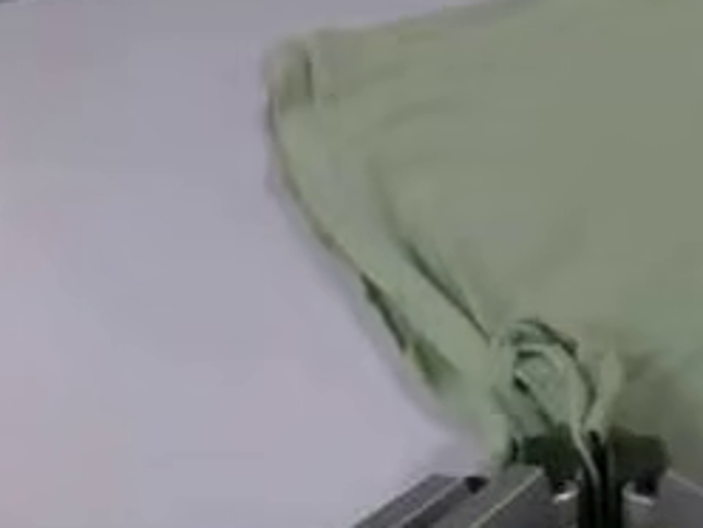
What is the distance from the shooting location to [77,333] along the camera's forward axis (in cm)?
33.5

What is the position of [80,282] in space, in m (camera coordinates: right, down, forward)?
(-0.094, 0.006, 0.359)

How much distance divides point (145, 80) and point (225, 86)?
1.85 inches

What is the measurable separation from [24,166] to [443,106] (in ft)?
0.609

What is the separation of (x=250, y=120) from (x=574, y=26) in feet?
0.496

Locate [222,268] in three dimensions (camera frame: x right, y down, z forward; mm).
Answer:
(-44, 1, 345)

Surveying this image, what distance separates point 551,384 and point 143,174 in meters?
0.220

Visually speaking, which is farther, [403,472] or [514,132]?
[514,132]

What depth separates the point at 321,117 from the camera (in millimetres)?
394

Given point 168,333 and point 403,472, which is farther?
point 168,333

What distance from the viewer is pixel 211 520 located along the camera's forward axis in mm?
260

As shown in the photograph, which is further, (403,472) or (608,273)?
(608,273)

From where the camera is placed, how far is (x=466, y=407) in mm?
263

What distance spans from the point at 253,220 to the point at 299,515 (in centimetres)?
14.0

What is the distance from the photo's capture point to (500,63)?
40.4 centimetres

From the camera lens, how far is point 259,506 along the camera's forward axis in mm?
259

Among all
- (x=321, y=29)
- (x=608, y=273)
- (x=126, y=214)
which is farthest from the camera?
(x=321, y=29)

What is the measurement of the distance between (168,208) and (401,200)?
99 millimetres

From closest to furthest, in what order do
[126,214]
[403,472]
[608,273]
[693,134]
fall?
[403,472] → [608,273] → [693,134] → [126,214]

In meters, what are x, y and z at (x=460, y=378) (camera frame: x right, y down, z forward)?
(0.032, 0.033, 0.271)

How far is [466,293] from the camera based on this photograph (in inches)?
11.68

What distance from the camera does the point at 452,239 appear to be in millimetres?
317

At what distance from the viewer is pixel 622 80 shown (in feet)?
1.229
